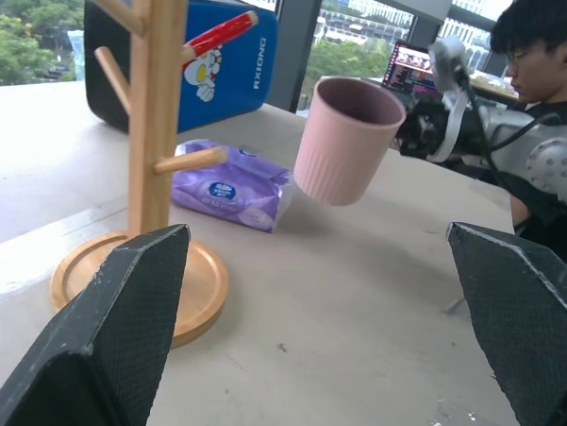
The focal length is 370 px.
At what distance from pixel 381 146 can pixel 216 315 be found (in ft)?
0.62

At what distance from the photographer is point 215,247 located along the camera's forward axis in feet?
1.12

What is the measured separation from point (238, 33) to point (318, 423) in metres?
0.23

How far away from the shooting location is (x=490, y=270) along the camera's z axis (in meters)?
0.08

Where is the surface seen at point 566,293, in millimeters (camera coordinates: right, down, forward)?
(49, 14, 63)

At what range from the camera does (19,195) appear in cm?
33.8

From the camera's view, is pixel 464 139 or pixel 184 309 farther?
pixel 464 139

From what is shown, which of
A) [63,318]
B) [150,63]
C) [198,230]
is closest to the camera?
[63,318]

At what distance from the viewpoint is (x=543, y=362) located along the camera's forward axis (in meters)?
0.07

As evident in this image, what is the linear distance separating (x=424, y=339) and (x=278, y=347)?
123 mm

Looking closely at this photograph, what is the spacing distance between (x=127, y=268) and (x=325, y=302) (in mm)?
258

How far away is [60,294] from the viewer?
0.793 ft

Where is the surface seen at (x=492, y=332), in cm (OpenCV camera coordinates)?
(4.6, 2.6, 8.0)

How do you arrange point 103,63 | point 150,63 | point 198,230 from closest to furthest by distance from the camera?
point 150,63 < point 103,63 < point 198,230

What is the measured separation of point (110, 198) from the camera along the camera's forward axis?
0.36 metres

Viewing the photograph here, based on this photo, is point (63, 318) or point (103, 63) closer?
point (63, 318)

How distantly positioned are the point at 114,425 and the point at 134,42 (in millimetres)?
174

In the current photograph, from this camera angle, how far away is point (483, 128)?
0.34m

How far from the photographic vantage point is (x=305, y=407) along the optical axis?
22.3 cm

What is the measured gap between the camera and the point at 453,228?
0.337 feet

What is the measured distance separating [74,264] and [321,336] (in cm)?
18.8

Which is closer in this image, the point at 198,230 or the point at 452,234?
the point at 452,234

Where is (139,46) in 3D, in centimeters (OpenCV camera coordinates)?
(-7.0, -8.1, 18.0)
